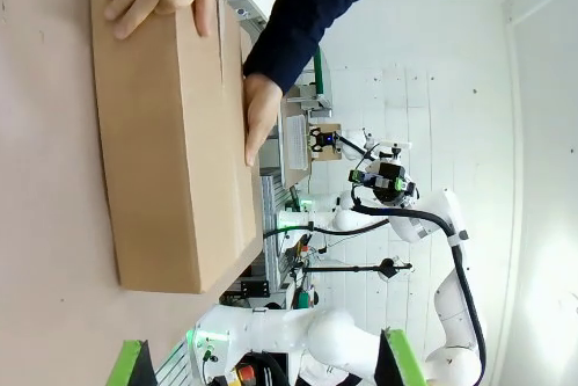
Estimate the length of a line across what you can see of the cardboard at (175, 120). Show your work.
True size ≈ 28.9 cm
Edges: (163, 16), (195, 292)
Apparent size = √((195 − 163)² + (292 − 16)²) = 278 px
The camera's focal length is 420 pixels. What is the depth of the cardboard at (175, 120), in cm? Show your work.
Depth = focal length × true size ÷ apparent size = 420 × 28.9 ÷ 278 = 43.7 cm
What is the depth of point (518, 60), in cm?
256.3
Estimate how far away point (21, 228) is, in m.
0.323
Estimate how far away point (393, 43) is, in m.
2.950
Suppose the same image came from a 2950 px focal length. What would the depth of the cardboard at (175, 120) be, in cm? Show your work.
Depth = focal length × true size ÷ apparent size = 2950 × 28.9 ÷ 278 = 306.7 cm
